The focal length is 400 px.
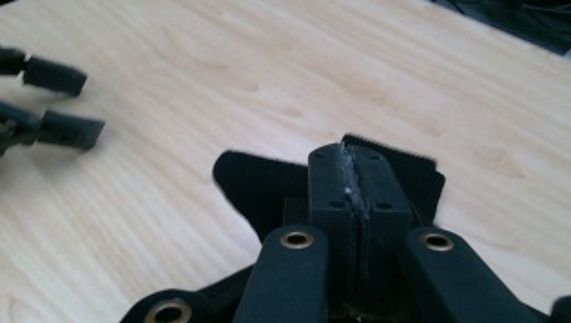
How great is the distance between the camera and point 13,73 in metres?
0.305

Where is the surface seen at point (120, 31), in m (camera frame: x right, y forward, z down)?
(-0.164, 0.403, -0.129)

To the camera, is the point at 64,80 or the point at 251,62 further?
the point at 251,62

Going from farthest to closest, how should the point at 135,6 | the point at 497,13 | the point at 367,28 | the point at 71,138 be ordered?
the point at 497,13 → the point at 135,6 → the point at 367,28 → the point at 71,138

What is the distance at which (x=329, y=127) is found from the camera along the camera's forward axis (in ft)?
1.027

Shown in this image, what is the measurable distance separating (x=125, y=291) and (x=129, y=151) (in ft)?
0.362

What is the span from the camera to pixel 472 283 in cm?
5.9

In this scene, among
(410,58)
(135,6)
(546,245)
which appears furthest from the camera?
(135,6)

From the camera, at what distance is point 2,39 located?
0.396 meters

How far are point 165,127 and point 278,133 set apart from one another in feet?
0.291

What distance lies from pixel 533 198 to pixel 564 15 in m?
1.738

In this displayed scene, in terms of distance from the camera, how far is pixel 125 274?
0.239 m

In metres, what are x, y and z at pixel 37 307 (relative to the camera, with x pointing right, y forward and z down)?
(-0.139, 0.228, 0.082)

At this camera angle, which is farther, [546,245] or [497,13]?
[497,13]

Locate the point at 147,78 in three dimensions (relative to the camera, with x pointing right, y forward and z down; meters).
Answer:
(-0.121, 0.356, -0.073)

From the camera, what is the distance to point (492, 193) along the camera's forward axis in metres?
0.269

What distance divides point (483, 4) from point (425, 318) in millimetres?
1898

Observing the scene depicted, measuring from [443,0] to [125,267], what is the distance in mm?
1773

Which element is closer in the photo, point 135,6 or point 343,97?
point 343,97

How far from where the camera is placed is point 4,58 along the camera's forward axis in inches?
11.45

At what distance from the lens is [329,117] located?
32.1cm

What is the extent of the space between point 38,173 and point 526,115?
38.2 cm

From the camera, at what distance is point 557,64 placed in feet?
1.187
